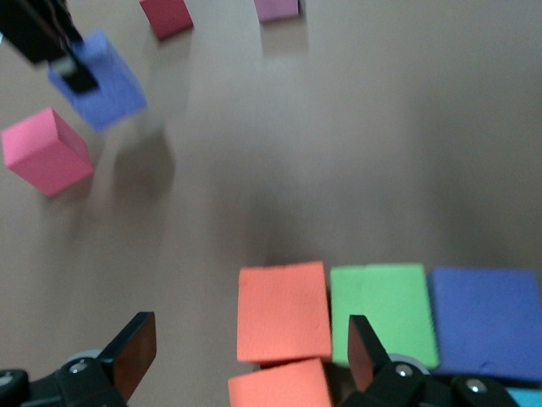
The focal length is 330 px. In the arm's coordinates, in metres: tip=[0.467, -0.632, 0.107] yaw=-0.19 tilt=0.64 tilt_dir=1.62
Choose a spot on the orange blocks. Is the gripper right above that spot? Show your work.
Orange blocks: at (284, 311)
Where the gripper would land: (271, 344)
Offset right in the picture ≈ 0.008 m
Offset up in the picture ≈ 0.020 m
Picture right, in the arm's axes = (cos(yaw), sin(yaw)) = (cos(-0.19), sin(-0.19)) = (0.982, -0.189)
Picture up, in the arm's axes = (-sin(yaw), cos(yaw)) = (0.189, 0.982)
Move = offset right × picture right + offset up × picture up = 0.008 × (0.982, -0.189) + 0.020 × (0.189, 0.982) = (0.012, 0.018) m
New position = tip + move = (0.467, -0.632) + (0.012, 0.018) = (0.479, -0.614) m
Distance to move = √(0.012² + 0.018²) = 0.022 m
Lined up (within 0.02 m)? 0.022 ≥ 0.02, so no
